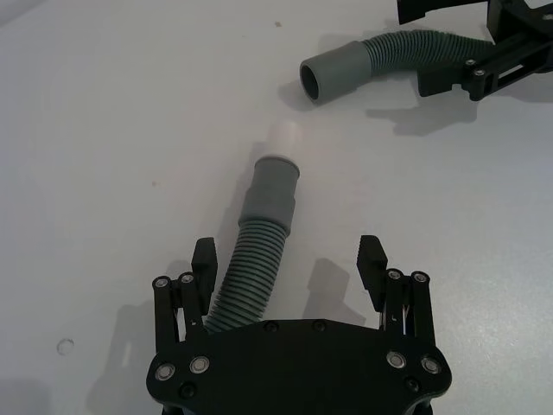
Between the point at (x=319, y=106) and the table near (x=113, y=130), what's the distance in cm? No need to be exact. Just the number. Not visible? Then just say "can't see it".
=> 12
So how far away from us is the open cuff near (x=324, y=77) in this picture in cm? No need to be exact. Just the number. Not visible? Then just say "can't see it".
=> 20
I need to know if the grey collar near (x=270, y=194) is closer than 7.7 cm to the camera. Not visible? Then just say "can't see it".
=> no
